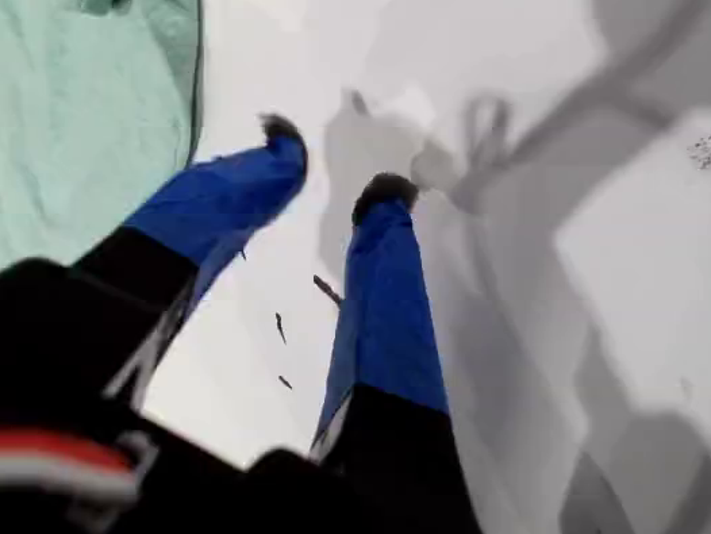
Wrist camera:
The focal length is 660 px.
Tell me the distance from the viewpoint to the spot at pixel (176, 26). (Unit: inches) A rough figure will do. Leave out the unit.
8
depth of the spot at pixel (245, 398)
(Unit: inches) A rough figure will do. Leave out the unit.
9
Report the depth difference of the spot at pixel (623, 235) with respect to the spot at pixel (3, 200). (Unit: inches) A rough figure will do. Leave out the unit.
-6
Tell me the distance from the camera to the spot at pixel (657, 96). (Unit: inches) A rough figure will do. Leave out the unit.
6
